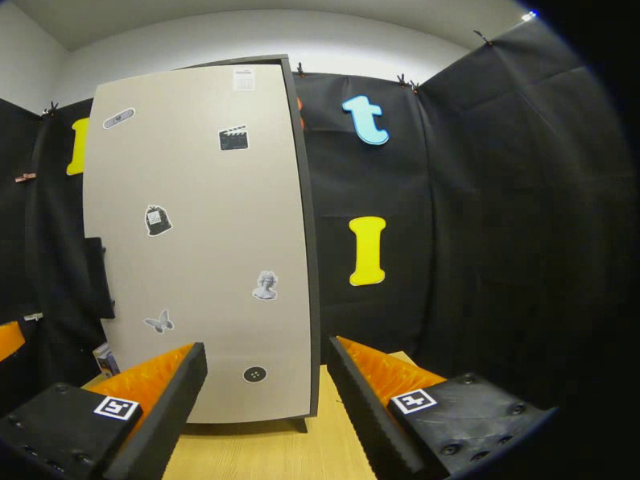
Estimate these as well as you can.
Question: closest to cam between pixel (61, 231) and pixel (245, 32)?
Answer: Pixel (61, 231).

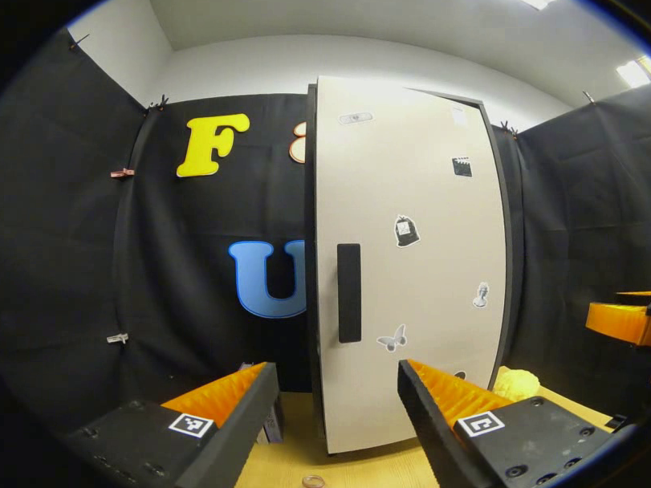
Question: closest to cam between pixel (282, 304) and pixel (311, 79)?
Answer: Pixel (282, 304).

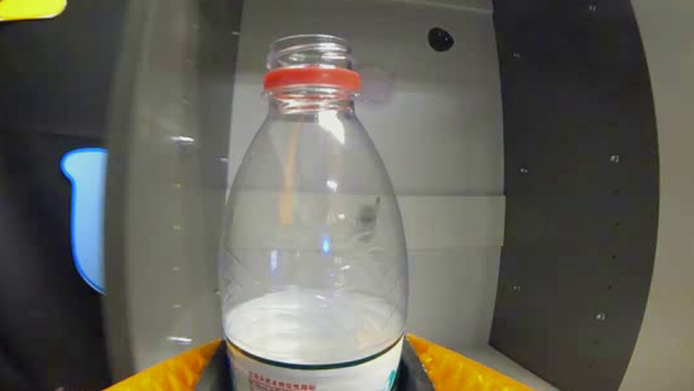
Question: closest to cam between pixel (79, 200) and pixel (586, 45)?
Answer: Pixel (586, 45).

